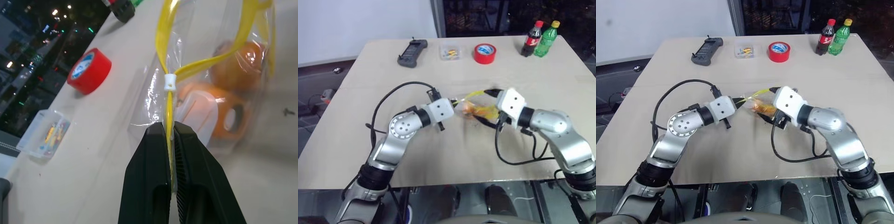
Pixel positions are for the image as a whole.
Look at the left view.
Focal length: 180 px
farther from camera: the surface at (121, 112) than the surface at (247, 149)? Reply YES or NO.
YES.
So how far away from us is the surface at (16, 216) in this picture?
13.3 inches.
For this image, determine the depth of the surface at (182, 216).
2.8 inches.
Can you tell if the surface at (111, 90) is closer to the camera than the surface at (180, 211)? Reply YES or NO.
NO.
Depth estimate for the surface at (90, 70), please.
15.4 inches.
